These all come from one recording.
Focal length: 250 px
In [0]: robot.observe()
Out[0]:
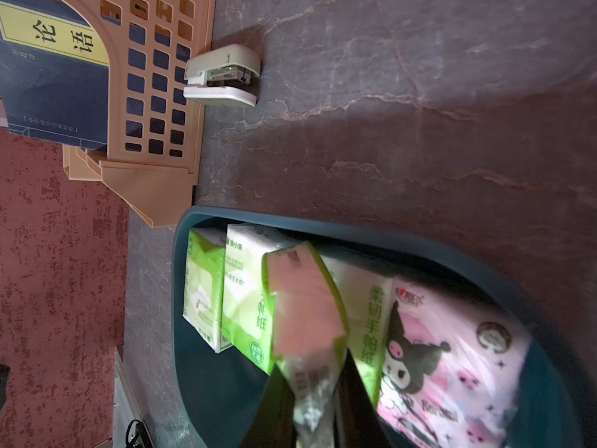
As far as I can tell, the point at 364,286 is 13cm from the camera.
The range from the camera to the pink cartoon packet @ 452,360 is 10cm.
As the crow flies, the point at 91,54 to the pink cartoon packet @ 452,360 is 39cm.
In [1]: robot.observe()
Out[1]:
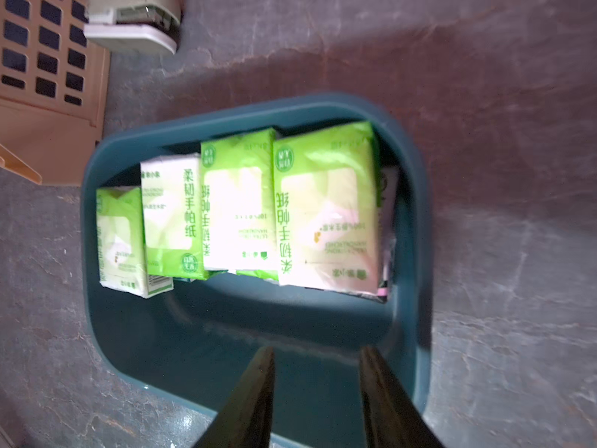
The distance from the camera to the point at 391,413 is 6cm.
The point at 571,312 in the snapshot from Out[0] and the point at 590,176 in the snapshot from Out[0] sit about 5cm from each other.
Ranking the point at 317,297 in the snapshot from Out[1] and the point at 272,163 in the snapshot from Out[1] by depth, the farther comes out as the point at 317,297 in the snapshot from Out[1].
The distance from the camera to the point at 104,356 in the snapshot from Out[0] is 67cm.
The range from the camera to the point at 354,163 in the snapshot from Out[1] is 11cm.
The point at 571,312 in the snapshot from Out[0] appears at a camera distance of 10cm.
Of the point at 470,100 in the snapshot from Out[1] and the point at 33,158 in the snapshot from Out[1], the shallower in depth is the point at 470,100 in the snapshot from Out[1].
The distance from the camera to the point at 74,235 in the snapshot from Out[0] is 55cm.
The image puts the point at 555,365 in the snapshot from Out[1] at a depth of 13cm.
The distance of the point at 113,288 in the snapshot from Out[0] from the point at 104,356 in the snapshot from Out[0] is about 17cm.
